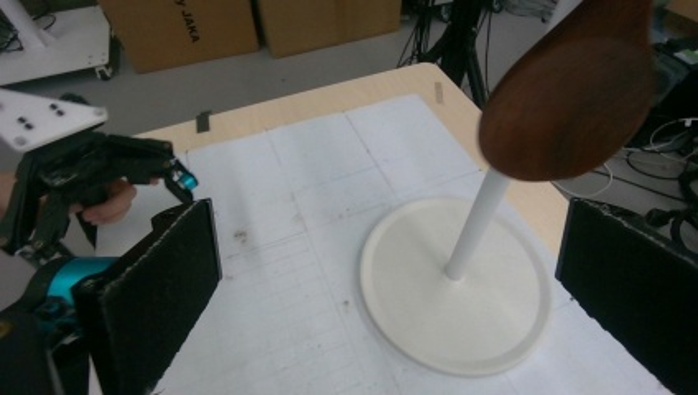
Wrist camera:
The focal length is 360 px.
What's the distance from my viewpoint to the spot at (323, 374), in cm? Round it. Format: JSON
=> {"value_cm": 34}
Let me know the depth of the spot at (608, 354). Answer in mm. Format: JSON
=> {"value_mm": 347}
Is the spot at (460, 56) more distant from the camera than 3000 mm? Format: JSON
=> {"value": false}
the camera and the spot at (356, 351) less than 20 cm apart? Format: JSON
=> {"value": false}
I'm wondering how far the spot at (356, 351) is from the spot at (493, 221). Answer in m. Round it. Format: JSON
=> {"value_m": 0.22}
